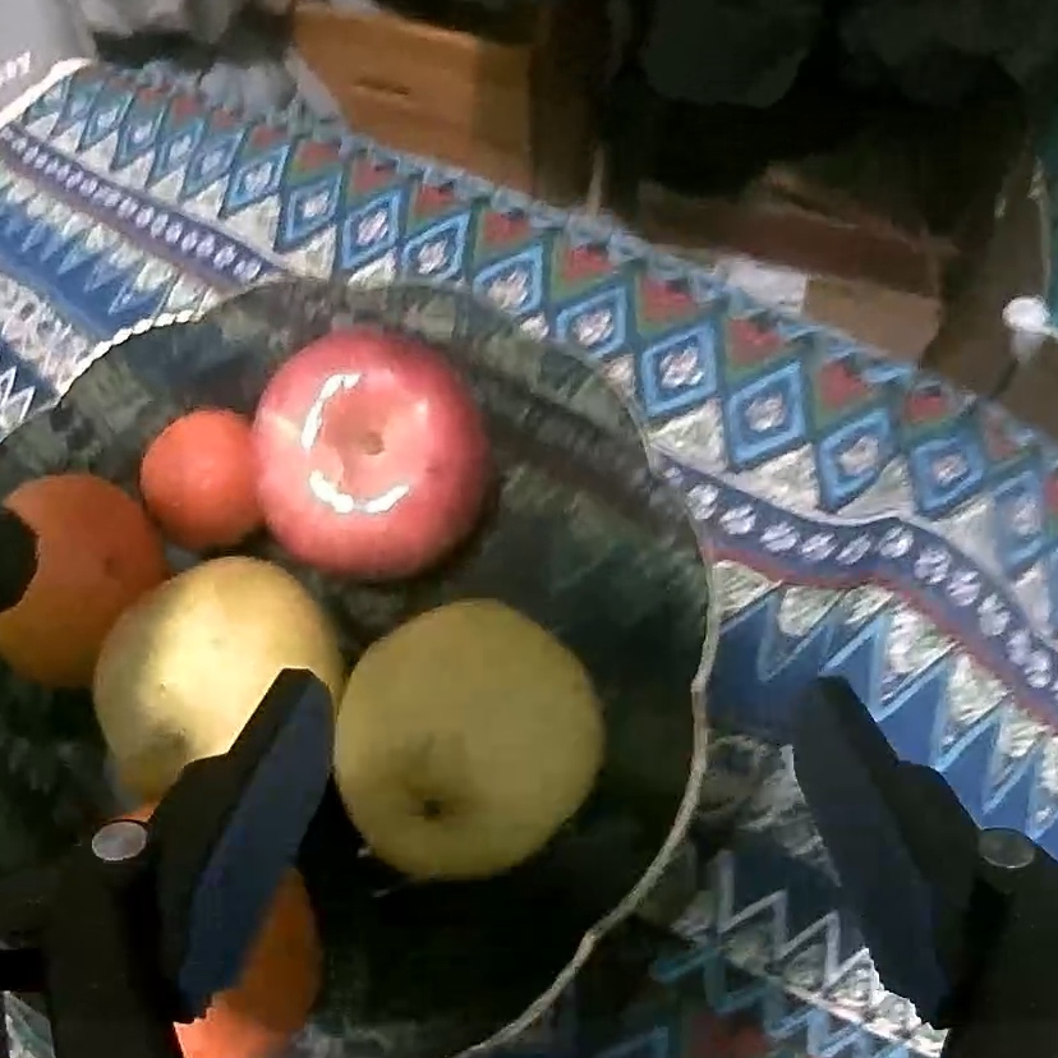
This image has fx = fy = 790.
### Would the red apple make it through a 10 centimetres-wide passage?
yes

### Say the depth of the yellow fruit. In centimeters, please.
16.7 centimetres

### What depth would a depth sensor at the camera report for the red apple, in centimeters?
20.7 centimetres

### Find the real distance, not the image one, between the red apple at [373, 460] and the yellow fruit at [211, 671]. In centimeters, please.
7.1 centimetres

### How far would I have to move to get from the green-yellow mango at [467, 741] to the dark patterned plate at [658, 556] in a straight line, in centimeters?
7.6 centimetres

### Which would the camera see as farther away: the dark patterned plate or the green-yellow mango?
the dark patterned plate

